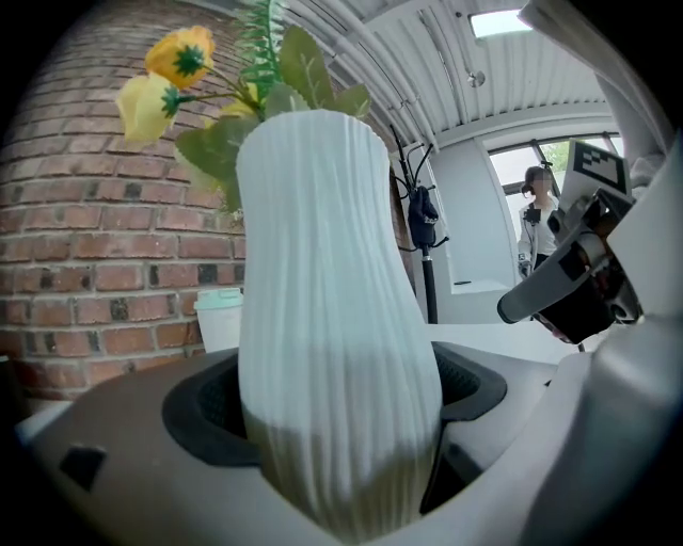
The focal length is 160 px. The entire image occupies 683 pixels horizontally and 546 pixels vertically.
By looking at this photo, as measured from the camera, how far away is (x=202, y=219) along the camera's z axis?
0.946ft

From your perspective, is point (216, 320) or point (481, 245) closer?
point (216, 320)

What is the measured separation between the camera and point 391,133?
5.078 feet

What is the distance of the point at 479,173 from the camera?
159.2 cm

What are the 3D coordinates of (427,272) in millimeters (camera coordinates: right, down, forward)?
(427, 6, 761)

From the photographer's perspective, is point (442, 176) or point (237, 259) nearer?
point (237, 259)

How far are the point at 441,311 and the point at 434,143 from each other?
2147 mm

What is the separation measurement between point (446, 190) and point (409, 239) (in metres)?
1.468

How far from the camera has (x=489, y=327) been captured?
1.230 ft

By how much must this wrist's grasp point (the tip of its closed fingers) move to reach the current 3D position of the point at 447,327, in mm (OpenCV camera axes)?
(334, 132, 348)

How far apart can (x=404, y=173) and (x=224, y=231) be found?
91.9 centimetres

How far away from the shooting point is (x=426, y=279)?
76.4cm

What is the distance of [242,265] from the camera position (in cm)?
35.7

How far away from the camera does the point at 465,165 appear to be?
1689 millimetres

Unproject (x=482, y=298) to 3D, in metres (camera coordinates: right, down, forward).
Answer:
(0.887, 0.170, 0.827)

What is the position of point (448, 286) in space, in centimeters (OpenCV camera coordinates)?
(70.4, 10.0, 96.0)

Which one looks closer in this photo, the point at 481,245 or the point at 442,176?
the point at 481,245

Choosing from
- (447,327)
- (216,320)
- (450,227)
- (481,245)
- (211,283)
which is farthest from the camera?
(450,227)

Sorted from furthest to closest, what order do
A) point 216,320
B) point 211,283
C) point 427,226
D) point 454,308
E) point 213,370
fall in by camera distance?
1. point 454,308
2. point 427,226
3. point 211,283
4. point 216,320
5. point 213,370

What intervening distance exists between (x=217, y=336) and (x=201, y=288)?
0.134 meters

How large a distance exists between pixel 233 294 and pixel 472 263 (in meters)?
2.376

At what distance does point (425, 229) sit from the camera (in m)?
0.726

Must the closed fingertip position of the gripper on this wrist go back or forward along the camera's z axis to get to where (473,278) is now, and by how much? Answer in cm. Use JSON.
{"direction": "forward", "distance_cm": 162.5}

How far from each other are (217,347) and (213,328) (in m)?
0.032

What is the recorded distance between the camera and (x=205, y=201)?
0.292 m

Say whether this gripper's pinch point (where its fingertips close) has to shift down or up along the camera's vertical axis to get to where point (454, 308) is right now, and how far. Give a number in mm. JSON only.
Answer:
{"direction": "down", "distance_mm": 197}

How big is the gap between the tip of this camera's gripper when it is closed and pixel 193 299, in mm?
356
